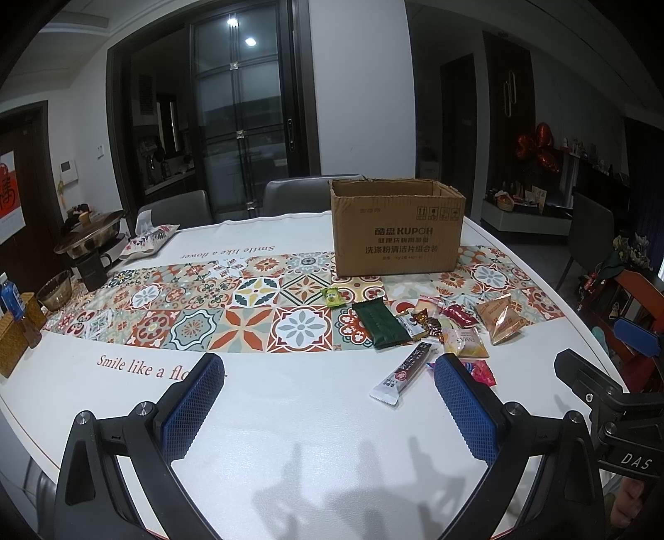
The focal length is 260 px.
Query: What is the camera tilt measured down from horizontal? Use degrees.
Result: 31 deg
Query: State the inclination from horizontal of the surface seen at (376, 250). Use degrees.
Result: 88 deg
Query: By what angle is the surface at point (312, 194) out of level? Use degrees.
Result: 60 deg
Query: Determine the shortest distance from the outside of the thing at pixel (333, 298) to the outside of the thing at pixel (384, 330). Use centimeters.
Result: 2.0 centimetres
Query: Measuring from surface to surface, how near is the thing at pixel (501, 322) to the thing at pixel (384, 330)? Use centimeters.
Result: 11.7 centimetres
